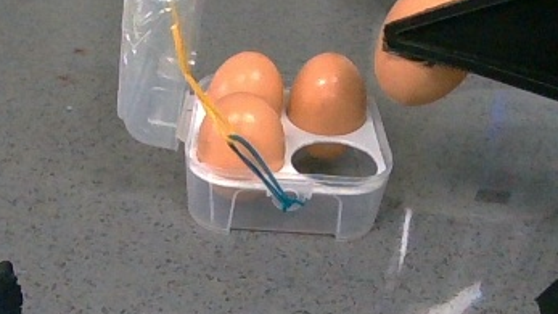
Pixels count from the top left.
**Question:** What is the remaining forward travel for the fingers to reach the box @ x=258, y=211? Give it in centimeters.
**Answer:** 16.8 cm ahead.

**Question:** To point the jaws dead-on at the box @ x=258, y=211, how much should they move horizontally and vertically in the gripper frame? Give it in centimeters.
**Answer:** Move 0.7 cm right and 10.5 cm down.

